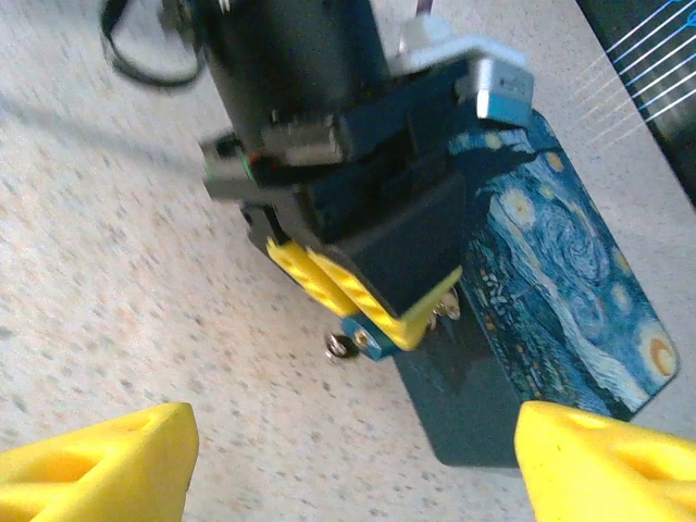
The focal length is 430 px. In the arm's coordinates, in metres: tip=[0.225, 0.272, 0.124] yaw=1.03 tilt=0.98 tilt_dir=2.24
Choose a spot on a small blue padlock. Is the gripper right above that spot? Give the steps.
Small blue padlock: at (372, 342)
Where the gripper would land: (231, 442)
Error right in the image ≈ 0.039 m
Error up in the image ≈ 0.036 m
Image right, in the arm's axes = (cos(yaw), sin(yaw)) = (cos(1.03), sin(1.03)) = (0.515, 0.857)
Image up, in the arm's axes = (-sin(yaw), cos(yaw)) = (-0.857, 0.515)
Move = error right * image right + error up * image up = 0.039 * (0.515, 0.857) + 0.036 * (-0.857, 0.515) = (-0.011, 0.052) m
Goal = tip + move = (0.225, 0.272) + (-0.011, 0.052) = (0.214, 0.324) m
Length of the move = sqrt((-0.011)^2 + 0.052^2) = 0.053 m
Lined up (within 0.02 m)? 0.053 >= 0.02, so no
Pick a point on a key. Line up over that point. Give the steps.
Key: at (339, 346)
Where the gripper would land: (231, 442)
Error right in the image ≈ 0.051 m
Error up in the image ≈ 0.048 m
Image right, in the arm's axes = (cos(yaw), sin(yaw)) = (cos(1.03), sin(1.03)) = (0.515, 0.857)
Image up, in the arm's axes = (-sin(yaw), cos(yaw)) = (-0.857, 0.515)
Move = error right * image right + error up * image up = 0.051 * (0.515, 0.857) + 0.048 * (-0.857, 0.515) = (-0.015, 0.068) m
Goal = tip + move = (0.225, 0.272) + (-0.015, 0.068) = (0.210, 0.340) m
Length of the move = sqrt((-0.015)^2 + 0.068^2) = 0.070 m
Lined up before moving (within 0.02 m)? 0.070 >= 0.02, so no
